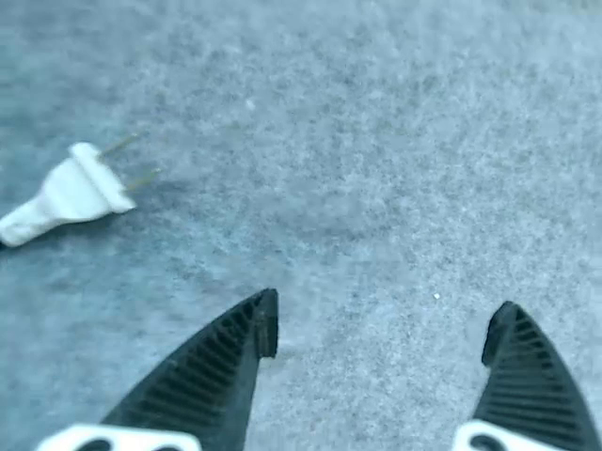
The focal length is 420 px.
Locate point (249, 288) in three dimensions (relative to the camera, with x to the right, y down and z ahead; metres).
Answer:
(-0.022, 0.022, 0.149)

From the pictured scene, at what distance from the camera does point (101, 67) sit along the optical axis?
137mm

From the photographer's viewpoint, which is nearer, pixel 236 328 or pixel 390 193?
pixel 236 328

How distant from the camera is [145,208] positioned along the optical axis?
14.1 centimetres

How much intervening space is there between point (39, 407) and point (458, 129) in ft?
0.570

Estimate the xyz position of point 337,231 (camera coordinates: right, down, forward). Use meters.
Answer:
(0.009, 0.002, 0.154)

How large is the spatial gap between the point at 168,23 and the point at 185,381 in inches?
4.44

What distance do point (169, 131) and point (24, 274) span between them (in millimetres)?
65

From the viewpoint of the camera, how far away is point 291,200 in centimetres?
15.1

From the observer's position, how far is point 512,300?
16.8cm

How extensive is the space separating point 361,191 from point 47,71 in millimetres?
110

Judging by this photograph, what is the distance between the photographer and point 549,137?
0.554ft

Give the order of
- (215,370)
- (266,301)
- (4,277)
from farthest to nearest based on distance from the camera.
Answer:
1. (4,277)
2. (266,301)
3. (215,370)

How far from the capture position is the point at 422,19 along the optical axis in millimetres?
157

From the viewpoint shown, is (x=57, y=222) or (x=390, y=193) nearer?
(x=57, y=222)

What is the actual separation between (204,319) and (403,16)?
13.0 cm

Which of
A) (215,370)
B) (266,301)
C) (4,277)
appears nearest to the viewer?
(215,370)

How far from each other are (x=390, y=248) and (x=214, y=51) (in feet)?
0.303

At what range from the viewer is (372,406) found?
0.523 feet

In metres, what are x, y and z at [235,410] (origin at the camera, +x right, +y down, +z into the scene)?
(-0.016, 0.038, 0.087)

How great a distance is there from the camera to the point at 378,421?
0.160m

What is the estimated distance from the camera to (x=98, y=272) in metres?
0.139

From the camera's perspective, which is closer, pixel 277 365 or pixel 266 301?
pixel 266 301
